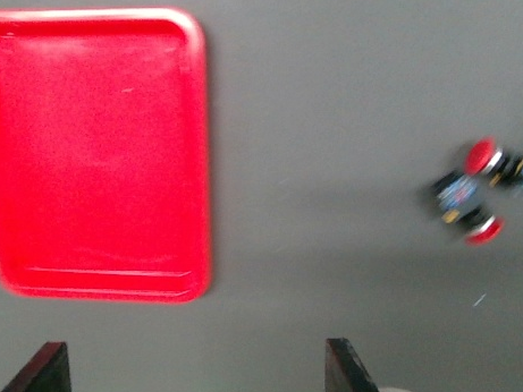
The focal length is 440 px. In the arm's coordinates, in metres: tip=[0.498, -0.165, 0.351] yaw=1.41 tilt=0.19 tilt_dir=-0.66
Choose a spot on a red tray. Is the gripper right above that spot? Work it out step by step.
Red tray: at (85, 99)
Where the gripper would land: (247, 178)
Gap right in the image ~ -0.181 m
Gap up in the image ~ 0.091 m
Image right, in the arm's axes = (cos(yaw), sin(yaw)) = (cos(1.41), sin(1.41)) = (0.160, 0.987)
Image up, in the arm's axes = (-sin(yaw), cos(yaw)) = (-0.987, 0.160)
Move = gap right * image right + gap up * image up = -0.181 * (0.160, 0.987) + 0.091 * (-0.987, 0.160) = (-0.119, -0.164) m
New position = tip + move = (0.498, -0.165) + (-0.119, -0.164) = (0.379, -0.329) m
Distance to move = sqrt((-0.119)**2 + (-0.164)**2) = 0.203 m
Lined up (within 0.02 m)? 0.203 >= 0.02, so no
